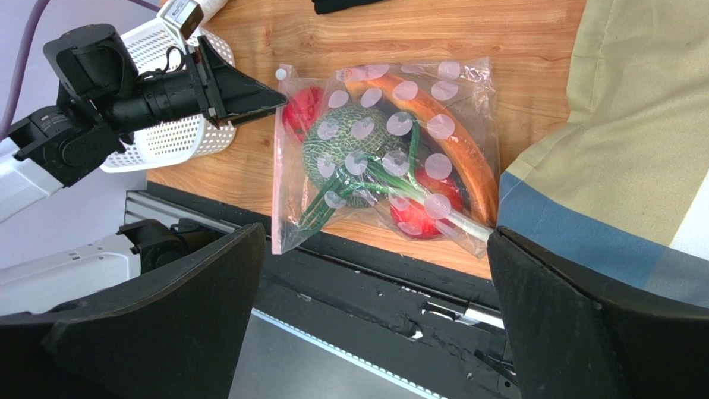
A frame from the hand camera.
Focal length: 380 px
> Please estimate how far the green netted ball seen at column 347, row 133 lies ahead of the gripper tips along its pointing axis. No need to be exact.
223 millimetres
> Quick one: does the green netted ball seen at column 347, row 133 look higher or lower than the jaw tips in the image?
higher
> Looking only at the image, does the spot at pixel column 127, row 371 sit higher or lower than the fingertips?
lower
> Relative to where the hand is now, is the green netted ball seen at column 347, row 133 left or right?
left
